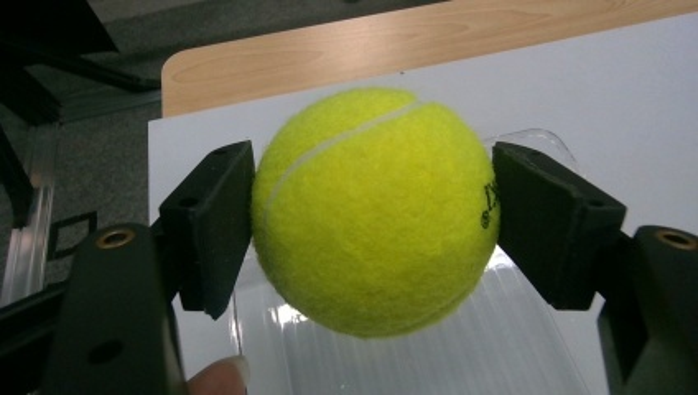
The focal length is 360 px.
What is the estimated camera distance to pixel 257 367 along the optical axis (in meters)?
0.186

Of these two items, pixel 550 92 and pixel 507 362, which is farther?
pixel 550 92

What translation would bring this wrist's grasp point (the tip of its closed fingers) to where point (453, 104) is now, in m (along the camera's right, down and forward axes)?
(0.075, -0.066, 0.164)

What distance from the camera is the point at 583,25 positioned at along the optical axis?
0.346 meters

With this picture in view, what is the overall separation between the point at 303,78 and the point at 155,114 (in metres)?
1.000

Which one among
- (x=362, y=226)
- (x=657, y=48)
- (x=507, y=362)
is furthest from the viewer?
(x=657, y=48)

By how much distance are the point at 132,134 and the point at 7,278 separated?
483 millimetres

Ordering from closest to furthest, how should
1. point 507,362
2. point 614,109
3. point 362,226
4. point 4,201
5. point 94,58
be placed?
point 362,226 → point 507,362 → point 614,109 → point 4,201 → point 94,58

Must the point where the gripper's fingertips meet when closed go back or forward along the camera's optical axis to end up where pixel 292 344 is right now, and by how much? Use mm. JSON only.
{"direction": "forward", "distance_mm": 84}

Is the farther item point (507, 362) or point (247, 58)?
point (247, 58)

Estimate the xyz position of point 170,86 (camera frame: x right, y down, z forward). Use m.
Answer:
(-0.160, -0.100, 0.318)

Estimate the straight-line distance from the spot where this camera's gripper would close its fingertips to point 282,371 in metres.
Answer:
0.129

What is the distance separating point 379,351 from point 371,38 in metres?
0.277

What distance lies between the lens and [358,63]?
1.069 feet

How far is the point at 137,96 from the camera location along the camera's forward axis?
115.7 centimetres

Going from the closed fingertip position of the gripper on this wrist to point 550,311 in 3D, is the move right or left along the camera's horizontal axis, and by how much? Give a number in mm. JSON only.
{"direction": "right", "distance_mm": 110}

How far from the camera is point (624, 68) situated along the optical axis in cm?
28.8

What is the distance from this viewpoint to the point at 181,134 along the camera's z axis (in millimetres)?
268

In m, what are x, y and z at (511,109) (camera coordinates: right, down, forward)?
(0.122, -0.067, 0.269)

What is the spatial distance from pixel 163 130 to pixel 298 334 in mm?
184

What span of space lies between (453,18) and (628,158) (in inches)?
8.01

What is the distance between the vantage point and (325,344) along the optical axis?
192 millimetres

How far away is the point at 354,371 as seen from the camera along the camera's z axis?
0.186m

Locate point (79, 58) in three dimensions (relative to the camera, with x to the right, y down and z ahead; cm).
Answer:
(-79.4, -41.1, 104.4)

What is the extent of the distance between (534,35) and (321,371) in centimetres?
34.8

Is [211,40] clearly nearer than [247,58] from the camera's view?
No

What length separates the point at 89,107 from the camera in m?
1.136
